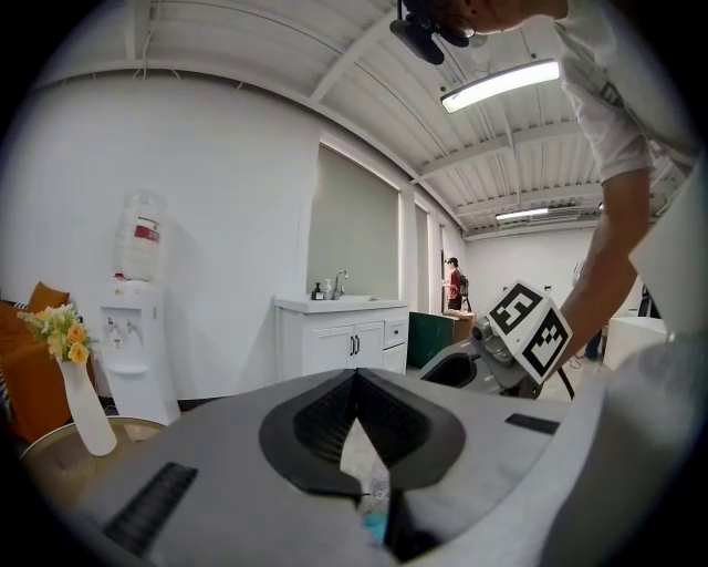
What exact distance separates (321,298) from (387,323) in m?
0.558

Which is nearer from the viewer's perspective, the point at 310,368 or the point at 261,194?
the point at 310,368

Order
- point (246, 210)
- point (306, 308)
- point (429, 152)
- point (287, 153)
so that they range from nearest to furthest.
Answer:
point (306, 308) < point (246, 210) < point (287, 153) < point (429, 152)

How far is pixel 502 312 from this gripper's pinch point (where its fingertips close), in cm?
15.7

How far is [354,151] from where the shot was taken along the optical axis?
5.806ft

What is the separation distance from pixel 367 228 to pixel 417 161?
1527 mm

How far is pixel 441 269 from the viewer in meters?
3.503

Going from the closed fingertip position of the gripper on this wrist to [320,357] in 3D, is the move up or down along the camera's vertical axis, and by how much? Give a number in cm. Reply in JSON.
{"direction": "down", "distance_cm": 34.8}

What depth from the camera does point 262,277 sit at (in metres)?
1.121

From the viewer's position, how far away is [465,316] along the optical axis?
2.284m

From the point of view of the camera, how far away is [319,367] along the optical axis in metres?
0.857

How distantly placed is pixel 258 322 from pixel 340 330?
62.0cm

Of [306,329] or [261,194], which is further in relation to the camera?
[261,194]

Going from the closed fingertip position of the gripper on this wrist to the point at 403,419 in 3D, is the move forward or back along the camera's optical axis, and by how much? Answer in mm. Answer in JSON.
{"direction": "back", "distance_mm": 50}

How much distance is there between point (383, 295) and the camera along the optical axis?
2156mm

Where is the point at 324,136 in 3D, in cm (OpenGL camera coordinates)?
(-35.0, 167.6, -152.4)

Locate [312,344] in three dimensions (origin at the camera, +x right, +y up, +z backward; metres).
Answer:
(-0.226, -0.321, -0.836)

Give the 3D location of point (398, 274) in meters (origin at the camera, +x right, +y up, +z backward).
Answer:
(0.637, 0.145, -2.412)

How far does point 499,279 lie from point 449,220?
2092mm

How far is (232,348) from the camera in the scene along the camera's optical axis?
0.958 meters

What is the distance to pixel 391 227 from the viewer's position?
2332mm

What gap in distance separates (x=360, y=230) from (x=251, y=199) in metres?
1.195

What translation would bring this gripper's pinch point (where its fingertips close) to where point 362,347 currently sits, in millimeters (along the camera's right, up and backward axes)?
(37, -366, -956)

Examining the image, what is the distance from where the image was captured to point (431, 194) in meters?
2.758

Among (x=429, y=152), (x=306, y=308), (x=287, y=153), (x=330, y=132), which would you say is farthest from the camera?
(x=429, y=152)

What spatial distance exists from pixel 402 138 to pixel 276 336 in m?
2.745

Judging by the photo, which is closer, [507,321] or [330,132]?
[507,321]
